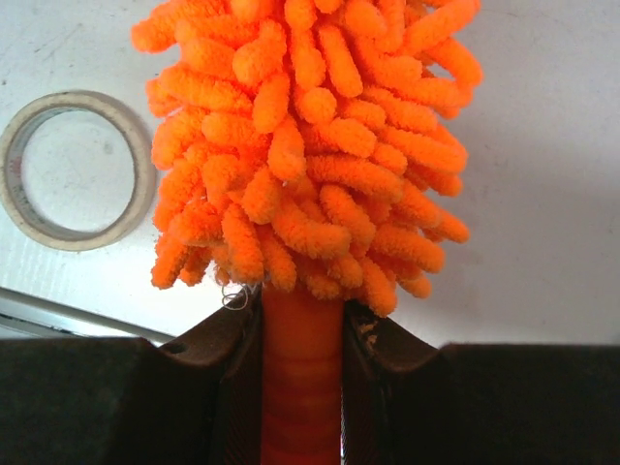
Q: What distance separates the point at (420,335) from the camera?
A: It's roughly 22.8 centimeters from the lens.
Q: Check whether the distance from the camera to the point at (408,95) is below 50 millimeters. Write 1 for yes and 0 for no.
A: 0
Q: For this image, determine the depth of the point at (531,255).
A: That's 22.0 centimeters.
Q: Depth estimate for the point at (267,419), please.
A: It's roughly 11.2 centimeters from the lens.
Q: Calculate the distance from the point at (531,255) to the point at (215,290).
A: Around 18.7 centimeters.
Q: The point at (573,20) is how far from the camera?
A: I'd estimate 20.7 centimeters.
